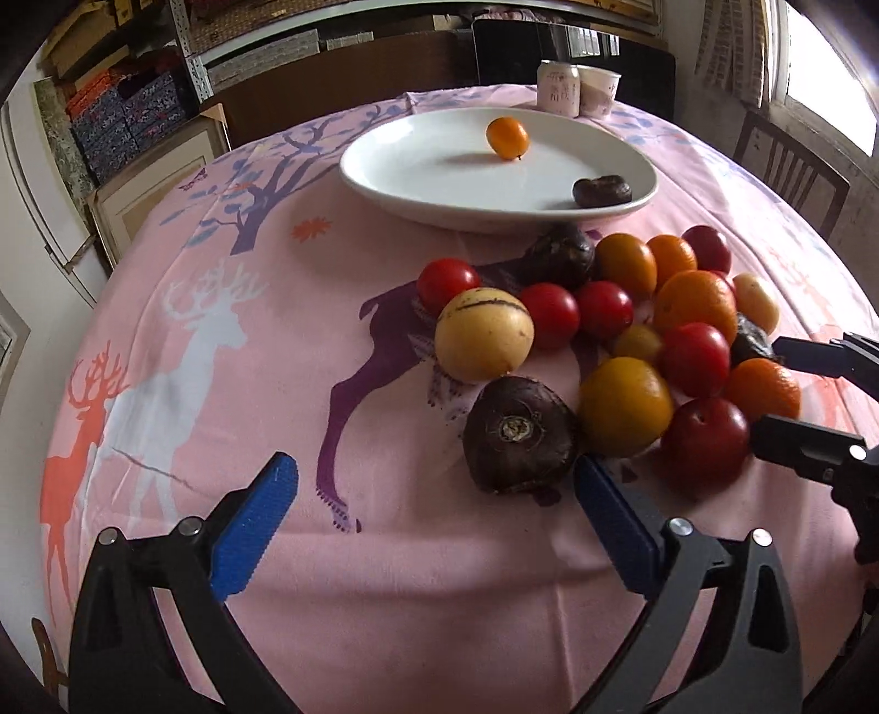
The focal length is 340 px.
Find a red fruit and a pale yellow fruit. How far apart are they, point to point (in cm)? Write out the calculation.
Red fruit: at (554, 308), depth ≈ 13.7 cm
Pale yellow fruit: at (483, 338), depth ≈ 12.1 cm
Difference across the image ≈ 3.6 cm
Depth difference = 13.7 − 12.1 = 1.6 cm
Distance = √(difference across the image² + depth difference²) = √(3.6² + 1.6²) = 3.9 cm
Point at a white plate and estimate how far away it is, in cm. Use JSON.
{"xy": [432, 169], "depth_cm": 25.9}
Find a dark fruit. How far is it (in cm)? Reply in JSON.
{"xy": [520, 432], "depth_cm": 11.0}
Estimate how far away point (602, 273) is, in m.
0.151
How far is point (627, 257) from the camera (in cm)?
14.3
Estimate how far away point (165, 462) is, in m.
0.130
